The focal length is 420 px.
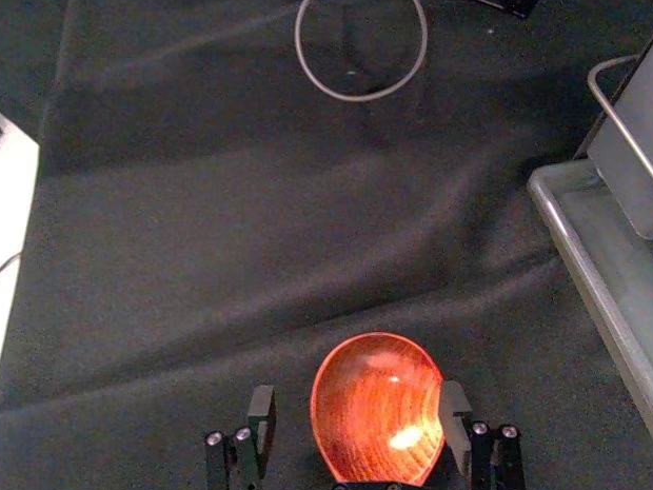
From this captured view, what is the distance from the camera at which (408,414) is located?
191 millimetres

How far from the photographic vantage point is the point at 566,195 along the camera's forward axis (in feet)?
0.81

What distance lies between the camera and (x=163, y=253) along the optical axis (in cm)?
26.7

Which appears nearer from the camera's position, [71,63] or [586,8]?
[586,8]

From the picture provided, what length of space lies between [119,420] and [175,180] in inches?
6.26

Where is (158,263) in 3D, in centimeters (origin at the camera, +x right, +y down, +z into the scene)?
(-10.7, 1.2, 26.3)

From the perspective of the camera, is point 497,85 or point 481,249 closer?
point 481,249

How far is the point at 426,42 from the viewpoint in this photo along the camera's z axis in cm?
33.6

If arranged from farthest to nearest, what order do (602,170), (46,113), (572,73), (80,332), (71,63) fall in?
1. (71,63)
2. (46,113)
3. (572,73)
4. (80,332)
5. (602,170)

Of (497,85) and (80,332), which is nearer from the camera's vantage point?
(80,332)

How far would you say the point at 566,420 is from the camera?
0.20 metres

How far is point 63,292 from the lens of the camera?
25.7cm

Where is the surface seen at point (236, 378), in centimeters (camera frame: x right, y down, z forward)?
(-4.9, 7.3, 22.6)

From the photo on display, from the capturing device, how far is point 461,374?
218mm

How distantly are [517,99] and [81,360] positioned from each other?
333mm

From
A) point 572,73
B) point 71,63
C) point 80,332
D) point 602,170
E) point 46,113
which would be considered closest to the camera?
point 602,170

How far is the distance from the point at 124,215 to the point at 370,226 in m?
0.17

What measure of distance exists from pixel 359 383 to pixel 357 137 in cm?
17.5

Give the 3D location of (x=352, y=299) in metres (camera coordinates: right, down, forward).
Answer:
(0.015, 0.032, 0.244)

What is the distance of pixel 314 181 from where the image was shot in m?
0.28

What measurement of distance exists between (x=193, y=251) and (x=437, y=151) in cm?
17.7

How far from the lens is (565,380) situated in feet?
0.69

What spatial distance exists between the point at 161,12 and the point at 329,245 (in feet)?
1.02
